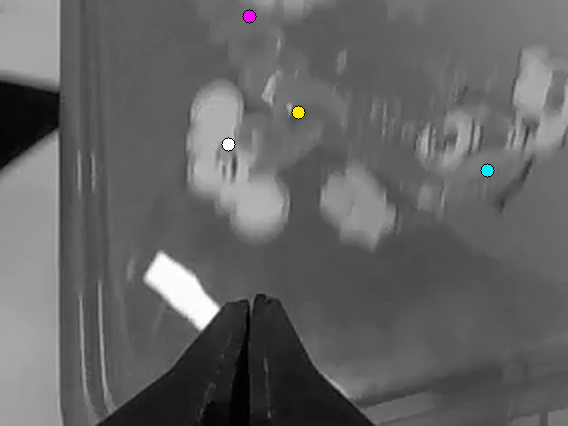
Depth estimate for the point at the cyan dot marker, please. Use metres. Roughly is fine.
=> 0.23m.
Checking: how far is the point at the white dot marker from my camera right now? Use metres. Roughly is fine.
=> 0.27m.
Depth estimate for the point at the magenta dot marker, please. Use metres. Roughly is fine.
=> 0.29m.
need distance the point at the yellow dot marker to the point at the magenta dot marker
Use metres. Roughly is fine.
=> 0.05m.
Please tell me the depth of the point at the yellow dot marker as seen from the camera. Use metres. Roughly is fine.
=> 0.27m.
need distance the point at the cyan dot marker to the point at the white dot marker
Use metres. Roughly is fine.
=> 0.09m.
